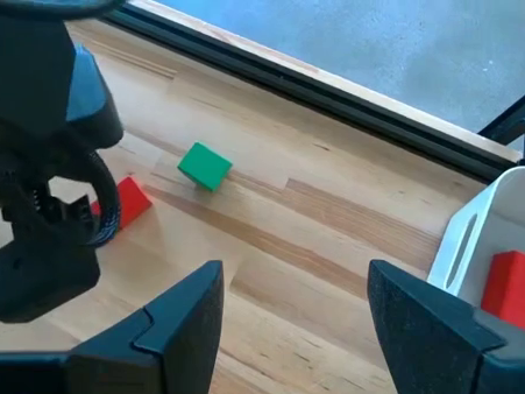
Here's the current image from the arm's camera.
Q: Hey, quick question: would the small green block near column 204, row 167 be narrow enough for the gripper if the fingers open to 0.09 meters?
A: yep
Q: Direction check: does moving the small green block near column 204, row 167 to the red block near column 519, row 272 mean going left or right in the image?
A: right
Q: Which is it in the photo: is the small green block near column 204, row 167 up or down from the red block near column 519, row 272?
A: up
